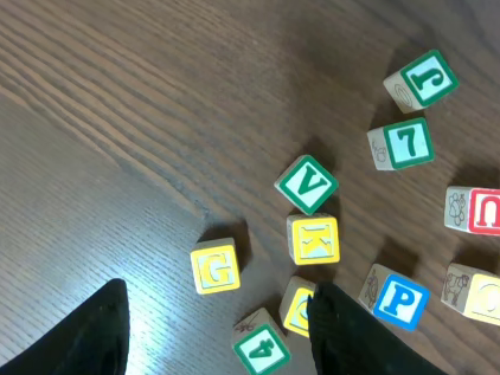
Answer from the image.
[request] In the wrist camera image, does the yellow cube at (215, 256) need to be moved right or left to be at the yellow-topped end cube at (491, 301)?
[reply] right
[request] Is it true that advancing the gripper 300 millimetres would make its fingertips overshoot the yellow cube at (215, 256)? True or false?
[reply] true
